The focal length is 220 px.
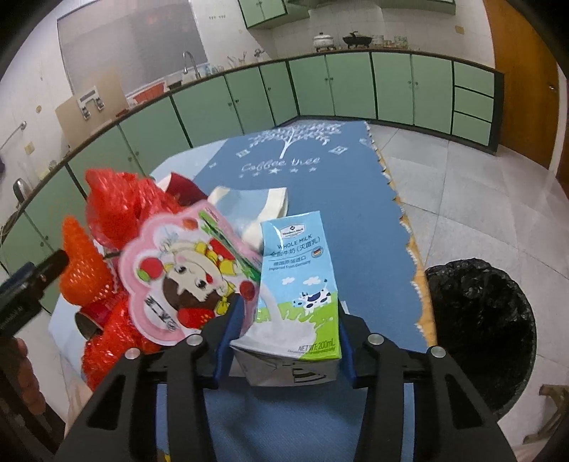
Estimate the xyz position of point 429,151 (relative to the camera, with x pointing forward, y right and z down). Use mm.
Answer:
(1259, 1071, -677)

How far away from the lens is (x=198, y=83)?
124.4cm

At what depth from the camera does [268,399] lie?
0.116 meters

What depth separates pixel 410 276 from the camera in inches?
6.23

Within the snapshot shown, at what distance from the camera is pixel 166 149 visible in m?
1.323

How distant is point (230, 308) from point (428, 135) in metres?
2.097

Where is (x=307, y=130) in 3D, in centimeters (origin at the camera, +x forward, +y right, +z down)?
(41.7, 4.8, -23.5)

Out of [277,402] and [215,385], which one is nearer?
[215,385]

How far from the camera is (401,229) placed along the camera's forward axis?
0.193 meters

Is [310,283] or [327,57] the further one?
[327,57]

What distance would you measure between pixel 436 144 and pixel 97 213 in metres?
1.967

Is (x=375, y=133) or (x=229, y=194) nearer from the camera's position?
(x=229, y=194)

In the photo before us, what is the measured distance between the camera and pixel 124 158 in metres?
1.093

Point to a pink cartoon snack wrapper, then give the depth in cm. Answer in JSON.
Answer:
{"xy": [178, 270], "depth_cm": 13.2}

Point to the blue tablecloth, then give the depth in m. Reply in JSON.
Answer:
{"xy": [320, 185], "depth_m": 0.266}

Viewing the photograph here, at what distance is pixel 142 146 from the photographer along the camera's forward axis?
116.6 cm

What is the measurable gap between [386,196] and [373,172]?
55 mm

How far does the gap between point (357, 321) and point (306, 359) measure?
0.102 feet

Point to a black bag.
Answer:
[480,327]

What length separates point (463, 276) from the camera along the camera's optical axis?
33.1cm
